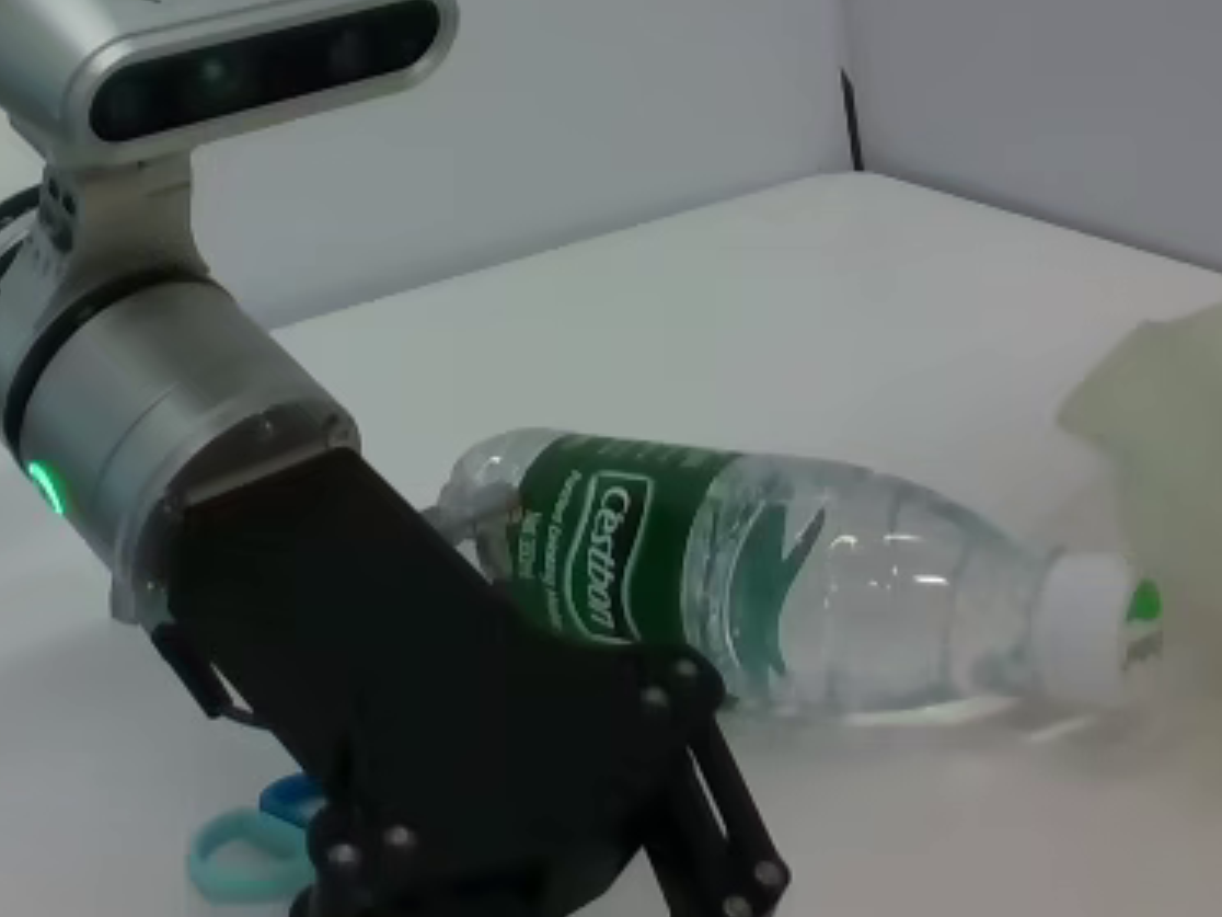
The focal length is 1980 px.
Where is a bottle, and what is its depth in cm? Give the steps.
Position in the image: (839, 589)
Edge pixels: (781, 711), (807, 460)
Size in the image = √((807 − 781)² + (711 − 460)²) = 252 px
Real size ≈ 6.1 cm
Distance = focal length × real size / size in the image = 1980 × 6.1 / 252 = 47.9 cm
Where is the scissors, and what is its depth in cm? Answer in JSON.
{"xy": [271, 869], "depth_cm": 46.8}
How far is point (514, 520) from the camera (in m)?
0.518
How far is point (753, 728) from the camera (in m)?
0.491
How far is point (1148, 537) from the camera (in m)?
0.465
